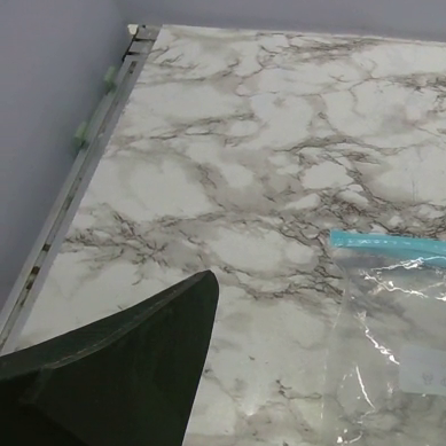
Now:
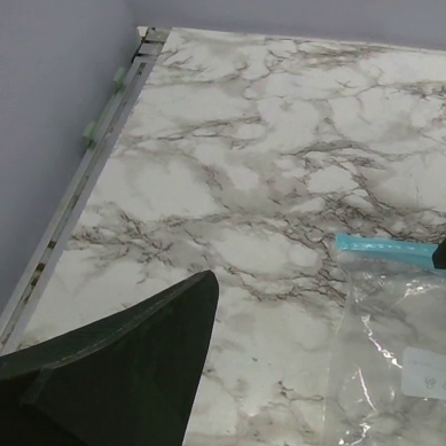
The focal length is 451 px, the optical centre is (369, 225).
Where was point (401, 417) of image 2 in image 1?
[400, 414]
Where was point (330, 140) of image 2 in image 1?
[324, 135]
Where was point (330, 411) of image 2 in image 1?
[329, 408]
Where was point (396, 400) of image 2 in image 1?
[394, 397]
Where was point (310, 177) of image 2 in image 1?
[304, 173]
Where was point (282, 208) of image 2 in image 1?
[277, 205]
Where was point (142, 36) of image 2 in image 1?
[133, 34]
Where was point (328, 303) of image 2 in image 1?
[325, 300]
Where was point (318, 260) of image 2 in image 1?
[314, 257]
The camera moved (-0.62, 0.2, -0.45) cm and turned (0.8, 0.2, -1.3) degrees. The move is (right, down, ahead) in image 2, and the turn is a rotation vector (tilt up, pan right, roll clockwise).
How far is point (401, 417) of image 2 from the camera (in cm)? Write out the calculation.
In image 1: (400, 414)
Lens distortion: small
With the camera's turn undone = (400, 414) rotated by (-0.8, -0.2, 1.3) degrees = (394, 422)
Disparity in x = 394 - 401 = -7 px, too small to triangulate
Estimated depth: about 40.2 cm
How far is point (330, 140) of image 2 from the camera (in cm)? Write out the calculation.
In image 1: (324, 135)
Lens distortion: small
With the camera's turn undone = (324, 135) rotated by (-0.8, -0.2, 1.3) degrees = (325, 140)
Disparity in x = 325 - 330 = -5 px, too small to triangulate
Estimated depth: about 56.3 cm
